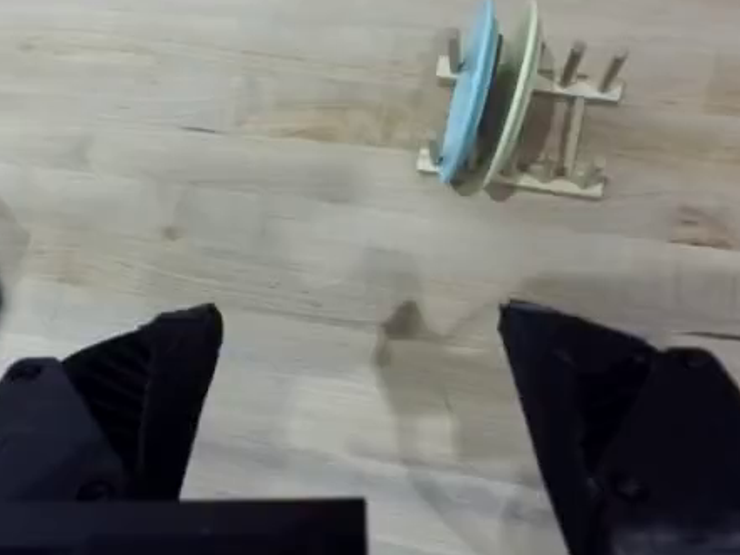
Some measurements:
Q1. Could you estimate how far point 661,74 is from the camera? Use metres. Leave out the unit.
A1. 0.431

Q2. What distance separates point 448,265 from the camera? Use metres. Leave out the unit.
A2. 0.444

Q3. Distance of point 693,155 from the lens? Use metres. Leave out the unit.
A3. 0.424

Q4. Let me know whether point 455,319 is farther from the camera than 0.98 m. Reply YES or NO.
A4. NO

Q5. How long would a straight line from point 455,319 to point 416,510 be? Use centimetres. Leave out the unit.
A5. 13.8

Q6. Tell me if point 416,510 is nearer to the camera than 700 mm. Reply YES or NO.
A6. YES

